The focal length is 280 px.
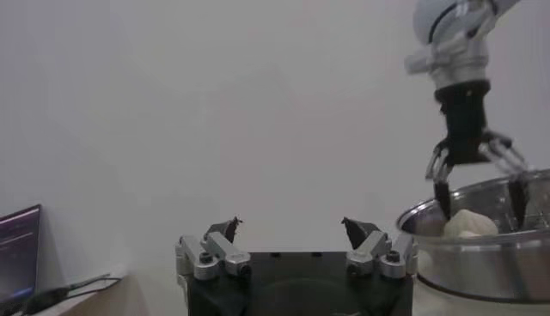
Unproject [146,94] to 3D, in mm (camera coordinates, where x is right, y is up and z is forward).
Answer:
(-335, 168, 726)

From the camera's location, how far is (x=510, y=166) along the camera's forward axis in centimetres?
37.1

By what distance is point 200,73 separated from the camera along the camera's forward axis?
2.347 ft

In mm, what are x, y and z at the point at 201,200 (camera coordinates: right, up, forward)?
(-190, -105, 719)

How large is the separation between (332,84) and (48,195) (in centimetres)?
80.4

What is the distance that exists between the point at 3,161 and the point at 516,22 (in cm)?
139.9

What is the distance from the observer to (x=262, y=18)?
0.705 meters

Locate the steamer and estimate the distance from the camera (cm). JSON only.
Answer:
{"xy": [490, 248], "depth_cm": 30.5}

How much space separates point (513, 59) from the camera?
71.6cm

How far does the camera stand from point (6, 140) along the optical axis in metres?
0.760

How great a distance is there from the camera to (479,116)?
0.377 meters

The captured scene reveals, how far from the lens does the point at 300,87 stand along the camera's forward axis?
0.703 metres

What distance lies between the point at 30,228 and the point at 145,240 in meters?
0.309

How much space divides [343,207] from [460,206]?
10.05 inches

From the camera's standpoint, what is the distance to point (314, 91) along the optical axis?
2.302ft
